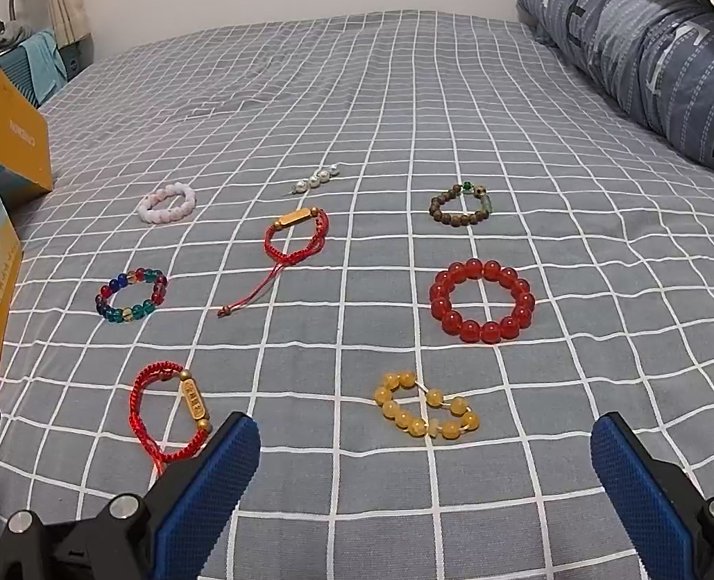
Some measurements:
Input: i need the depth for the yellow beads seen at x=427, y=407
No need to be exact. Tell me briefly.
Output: I'd estimate 9 inches.
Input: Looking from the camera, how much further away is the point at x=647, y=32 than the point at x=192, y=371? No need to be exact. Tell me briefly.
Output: Looks like 9 inches.
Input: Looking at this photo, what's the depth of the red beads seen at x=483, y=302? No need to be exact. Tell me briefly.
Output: The red beads seen at x=483, y=302 sits about 11 inches away.
